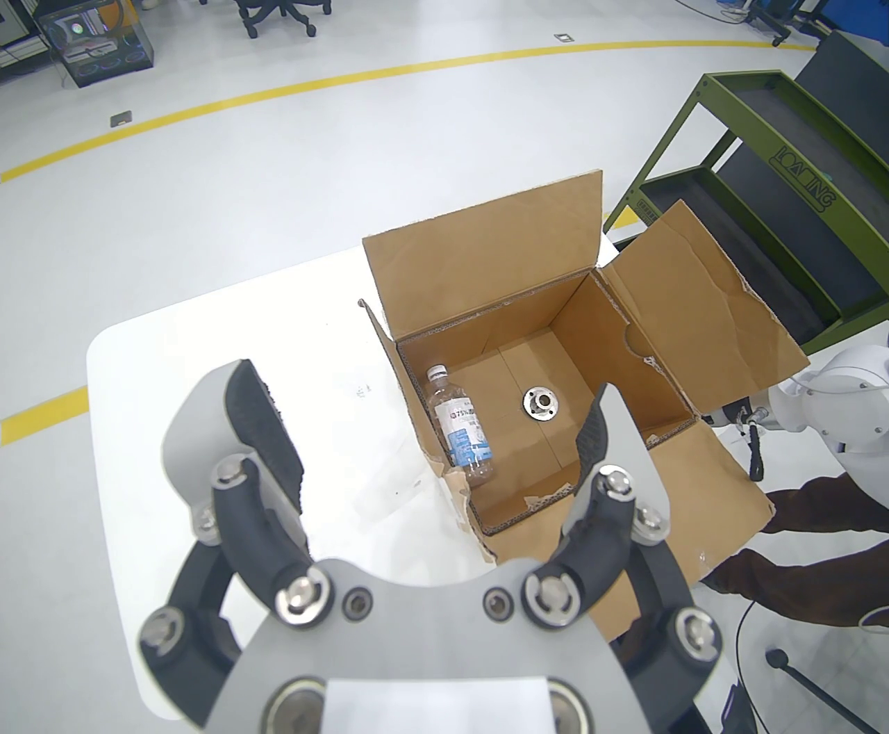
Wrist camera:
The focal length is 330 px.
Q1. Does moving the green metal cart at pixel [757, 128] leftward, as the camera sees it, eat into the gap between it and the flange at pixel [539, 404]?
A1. yes

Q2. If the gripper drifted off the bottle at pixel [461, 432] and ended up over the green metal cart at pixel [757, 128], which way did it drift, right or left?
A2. right

